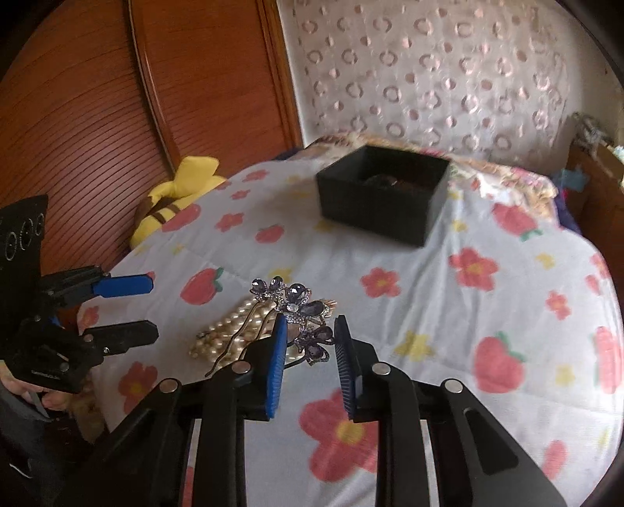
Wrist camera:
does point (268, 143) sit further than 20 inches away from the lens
Yes
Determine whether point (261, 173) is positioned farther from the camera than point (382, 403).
Yes
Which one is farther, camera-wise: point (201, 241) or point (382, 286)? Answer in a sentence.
The more distant is point (201, 241).
